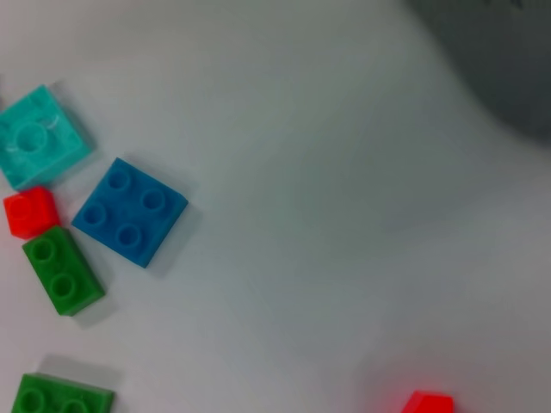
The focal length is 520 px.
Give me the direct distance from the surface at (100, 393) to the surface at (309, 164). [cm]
11.5
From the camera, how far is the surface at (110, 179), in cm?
20.0
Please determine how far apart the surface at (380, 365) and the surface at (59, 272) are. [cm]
12.2
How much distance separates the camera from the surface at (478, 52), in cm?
19.1
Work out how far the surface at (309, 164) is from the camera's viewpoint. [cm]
20.8
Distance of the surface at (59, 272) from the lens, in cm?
19.5
